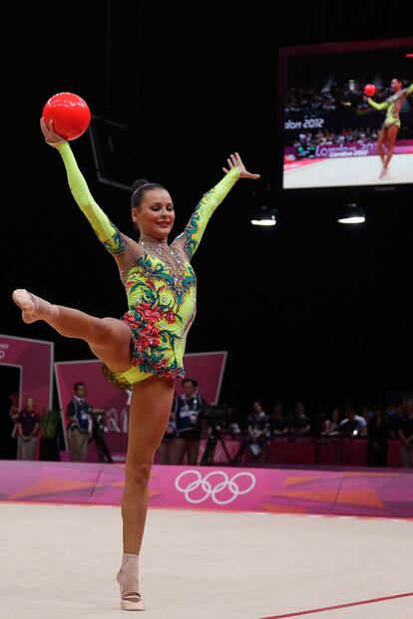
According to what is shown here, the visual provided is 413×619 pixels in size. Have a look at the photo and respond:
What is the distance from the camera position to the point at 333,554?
6238 millimetres

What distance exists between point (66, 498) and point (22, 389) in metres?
9.32

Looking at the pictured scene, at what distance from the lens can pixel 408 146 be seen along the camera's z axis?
12211mm

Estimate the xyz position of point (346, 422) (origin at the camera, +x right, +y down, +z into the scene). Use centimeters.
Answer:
(244, 197, 1781)

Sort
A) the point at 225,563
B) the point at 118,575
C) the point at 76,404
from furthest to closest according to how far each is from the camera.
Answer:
1. the point at 76,404
2. the point at 225,563
3. the point at 118,575

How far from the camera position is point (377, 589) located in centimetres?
467

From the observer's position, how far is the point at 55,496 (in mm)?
11266

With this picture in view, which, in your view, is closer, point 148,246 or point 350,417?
point 148,246

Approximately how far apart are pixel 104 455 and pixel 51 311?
547 inches

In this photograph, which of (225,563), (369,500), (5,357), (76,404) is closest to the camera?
(225,563)

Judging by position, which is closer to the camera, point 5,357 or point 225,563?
point 225,563

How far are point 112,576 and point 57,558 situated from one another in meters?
0.81

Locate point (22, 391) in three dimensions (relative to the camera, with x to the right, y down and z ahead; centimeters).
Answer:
(-366, 163, 2030)

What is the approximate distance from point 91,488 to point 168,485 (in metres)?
0.91

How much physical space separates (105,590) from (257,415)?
1275cm

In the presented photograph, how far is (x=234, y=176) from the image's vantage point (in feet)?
17.4

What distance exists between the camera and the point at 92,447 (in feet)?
64.3

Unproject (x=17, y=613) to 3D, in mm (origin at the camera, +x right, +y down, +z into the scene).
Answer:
(-720, 1159, 3889)

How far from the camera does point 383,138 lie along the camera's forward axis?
1237 cm

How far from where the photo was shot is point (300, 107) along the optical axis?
42.0ft

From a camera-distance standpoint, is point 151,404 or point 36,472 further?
point 36,472

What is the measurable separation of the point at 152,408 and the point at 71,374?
56.6 ft

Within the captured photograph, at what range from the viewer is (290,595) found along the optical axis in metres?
4.45
